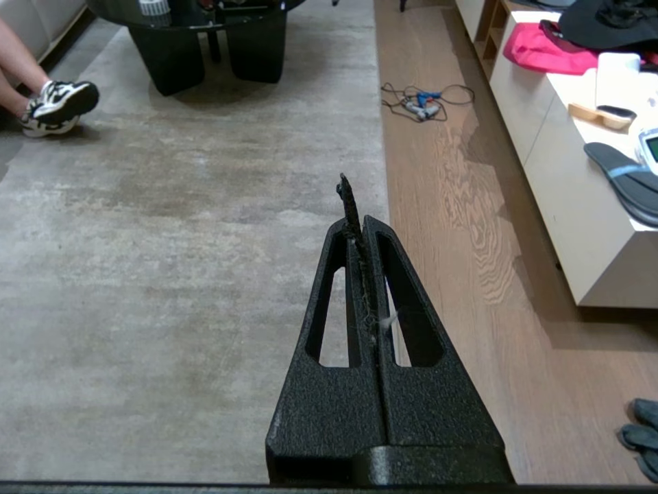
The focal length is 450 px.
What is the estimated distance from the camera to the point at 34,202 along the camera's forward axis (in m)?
1.547

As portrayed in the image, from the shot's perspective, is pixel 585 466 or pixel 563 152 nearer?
pixel 585 466

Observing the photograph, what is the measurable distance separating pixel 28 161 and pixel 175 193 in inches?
24.84

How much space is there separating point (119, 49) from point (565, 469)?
2.562m

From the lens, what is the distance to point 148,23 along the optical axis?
159.1 centimetres

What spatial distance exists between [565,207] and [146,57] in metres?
1.672

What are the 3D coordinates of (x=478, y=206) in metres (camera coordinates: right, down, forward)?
(0.525, -0.143, 1.581)

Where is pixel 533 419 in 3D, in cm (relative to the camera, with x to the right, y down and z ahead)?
(50.2, 42.5, 109.0)

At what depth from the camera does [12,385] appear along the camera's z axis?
111.6cm

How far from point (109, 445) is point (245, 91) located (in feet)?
5.103

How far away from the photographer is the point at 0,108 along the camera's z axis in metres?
1.896

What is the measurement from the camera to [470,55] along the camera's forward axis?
232.0 centimetres

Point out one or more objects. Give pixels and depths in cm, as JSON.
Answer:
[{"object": "cloth", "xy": [653, 440], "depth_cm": 101.8}]

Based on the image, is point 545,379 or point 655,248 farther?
point 545,379

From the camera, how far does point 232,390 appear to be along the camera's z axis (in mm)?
1121

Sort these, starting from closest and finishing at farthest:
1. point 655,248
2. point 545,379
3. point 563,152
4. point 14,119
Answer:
point 655,248 → point 545,379 → point 563,152 → point 14,119

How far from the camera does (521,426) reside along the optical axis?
42.50 inches

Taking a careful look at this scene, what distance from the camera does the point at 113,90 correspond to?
6.653ft
